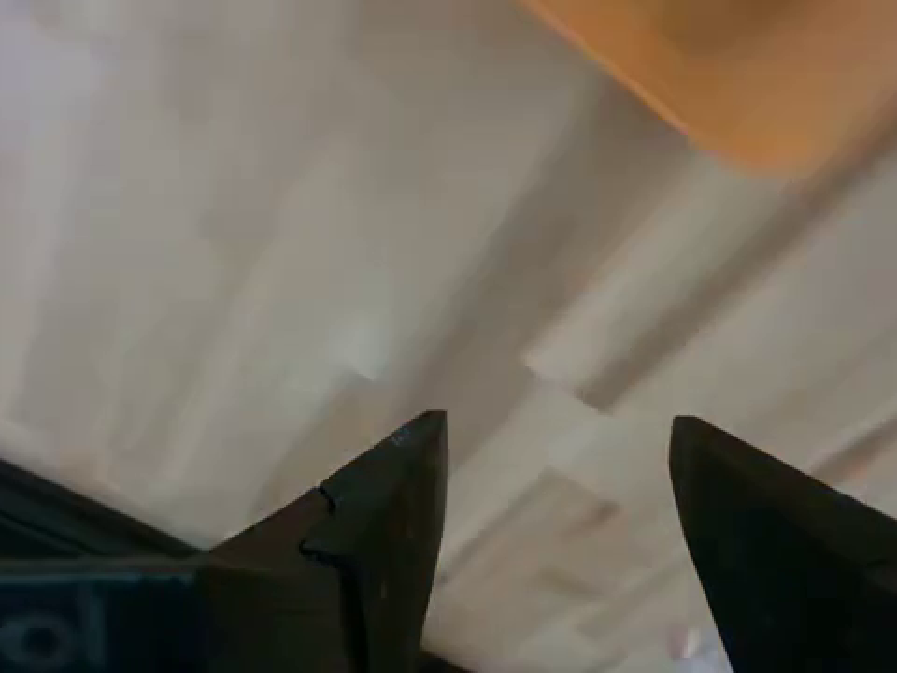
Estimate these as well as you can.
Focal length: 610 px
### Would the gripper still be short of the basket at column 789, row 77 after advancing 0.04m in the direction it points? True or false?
true

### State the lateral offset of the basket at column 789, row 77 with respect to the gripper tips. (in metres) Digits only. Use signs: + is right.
0.072

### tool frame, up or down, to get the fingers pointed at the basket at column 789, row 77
up

